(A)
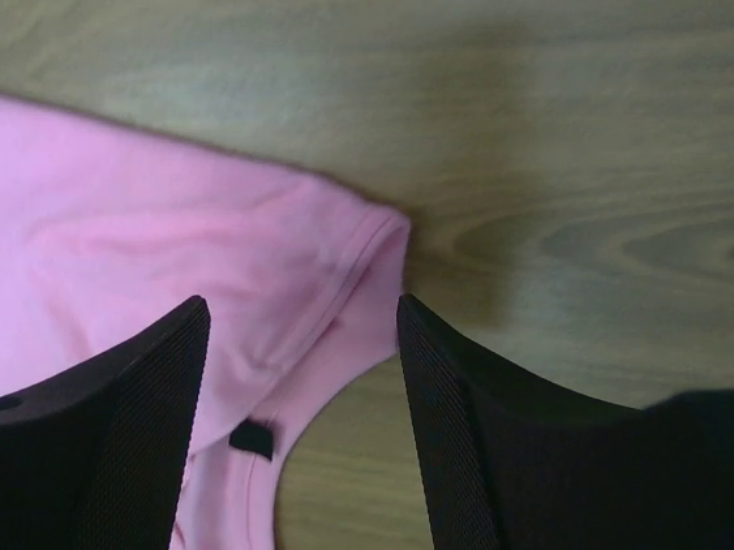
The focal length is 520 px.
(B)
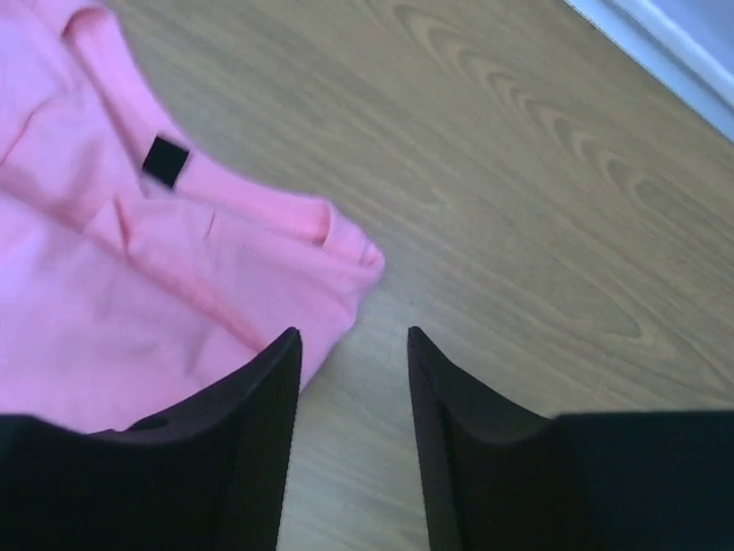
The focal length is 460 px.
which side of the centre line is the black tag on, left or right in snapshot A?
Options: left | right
left
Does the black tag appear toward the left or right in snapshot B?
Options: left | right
left
